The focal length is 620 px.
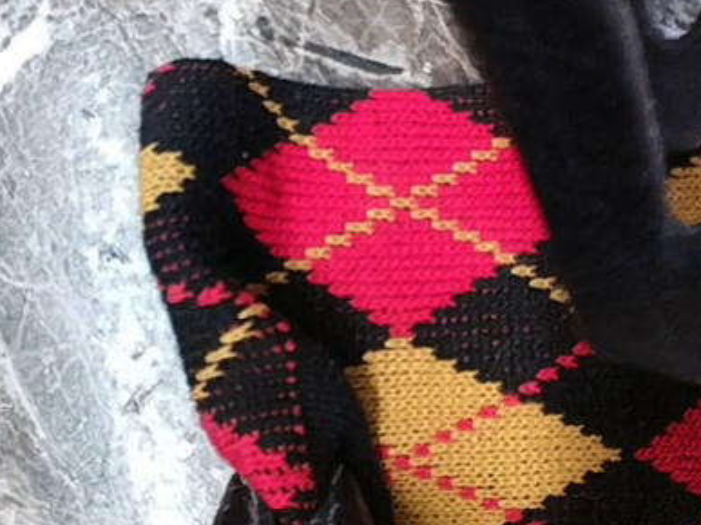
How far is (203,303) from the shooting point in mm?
78

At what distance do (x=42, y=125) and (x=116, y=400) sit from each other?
5.2cm

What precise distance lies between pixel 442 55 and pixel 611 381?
0.059m

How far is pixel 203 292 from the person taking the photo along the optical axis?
7.8cm

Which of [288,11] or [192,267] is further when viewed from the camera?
[288,11]

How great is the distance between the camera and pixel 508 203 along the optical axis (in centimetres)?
8.9

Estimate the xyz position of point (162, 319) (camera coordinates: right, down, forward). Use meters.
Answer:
(-0.031, 0.009, 0.099)

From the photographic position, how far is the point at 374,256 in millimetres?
89

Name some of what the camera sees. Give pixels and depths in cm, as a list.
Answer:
- argyle sock [448,285]: 8.9 cm

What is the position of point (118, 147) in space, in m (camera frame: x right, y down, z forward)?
(-0.040, -0.020, 0.101)

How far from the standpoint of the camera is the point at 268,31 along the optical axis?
0.333 feet

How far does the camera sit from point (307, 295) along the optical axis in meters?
0.089

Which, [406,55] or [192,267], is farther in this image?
[406,55]

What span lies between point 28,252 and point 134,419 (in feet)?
0.117

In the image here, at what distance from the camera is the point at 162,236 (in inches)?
3.14

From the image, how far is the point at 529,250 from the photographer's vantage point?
89 millimetres

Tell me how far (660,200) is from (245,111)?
0.061 m
